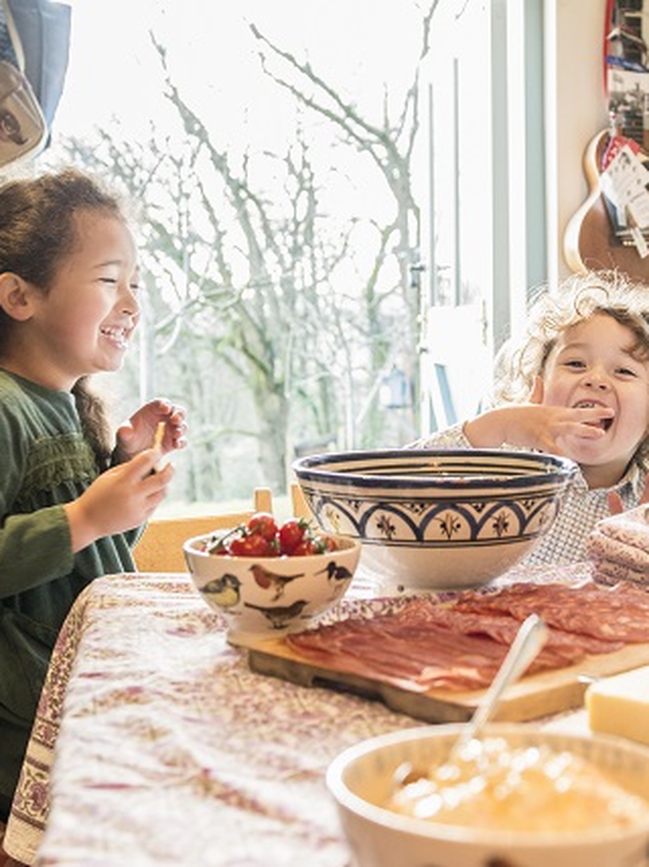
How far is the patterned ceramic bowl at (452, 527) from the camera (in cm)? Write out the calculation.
Edge pixels: (293, 472), (575, 472)
Actual span: about 24.7 cm
Span in pixels = 575 - 293 = 282 px
Focal length: about 1340 px
Depth = focal length * actual span / span in pixels = 1340 * 24.7 / 282 = 117.4 cm
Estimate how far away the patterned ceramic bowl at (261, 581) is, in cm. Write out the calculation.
Edge pixels: (185, 564), (358, 567)
Actual span: about 13.6 cm
Span in pixels = sqrt((358 - 185)^2 + (567 - 564)^2) = 173 px
Depth = focal length * actual span / span in pixels = 1340 * 13.6 / 173 = 105.3 cm
